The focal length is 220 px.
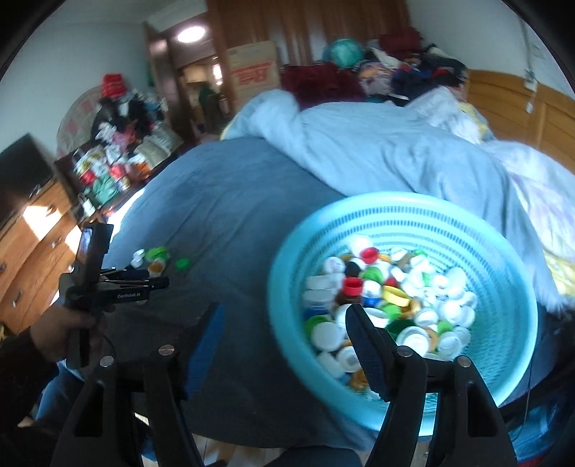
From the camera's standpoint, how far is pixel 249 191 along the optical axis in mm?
648

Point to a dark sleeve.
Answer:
(16, 363)

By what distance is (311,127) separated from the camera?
0.834m

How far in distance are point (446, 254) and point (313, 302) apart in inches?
10.27

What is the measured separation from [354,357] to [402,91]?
1.593m

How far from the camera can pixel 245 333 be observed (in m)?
0.301

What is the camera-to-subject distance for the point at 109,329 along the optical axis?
0.314 meters

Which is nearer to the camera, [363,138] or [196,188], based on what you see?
[363,138]

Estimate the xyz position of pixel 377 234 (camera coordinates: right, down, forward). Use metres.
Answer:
(0.166, -0.024, 0.360)

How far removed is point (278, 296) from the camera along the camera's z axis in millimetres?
227

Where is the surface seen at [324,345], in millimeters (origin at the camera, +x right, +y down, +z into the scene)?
(43, 100, 209)

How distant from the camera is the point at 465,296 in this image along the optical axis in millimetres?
251

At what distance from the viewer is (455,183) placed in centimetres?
34.9

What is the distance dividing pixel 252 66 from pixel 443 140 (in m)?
1.562

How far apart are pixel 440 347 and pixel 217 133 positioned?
429.0 centimetres

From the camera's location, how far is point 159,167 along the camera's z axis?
62.33 inches

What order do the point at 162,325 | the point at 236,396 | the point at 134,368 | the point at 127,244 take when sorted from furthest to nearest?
1. the point at 127,244
2. the point at 162,325
3. the point at 236,396
4. the point at 134,368

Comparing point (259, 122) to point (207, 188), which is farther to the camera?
point (259, 122)

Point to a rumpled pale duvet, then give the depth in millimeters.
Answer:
(377,151), 575 millimeters
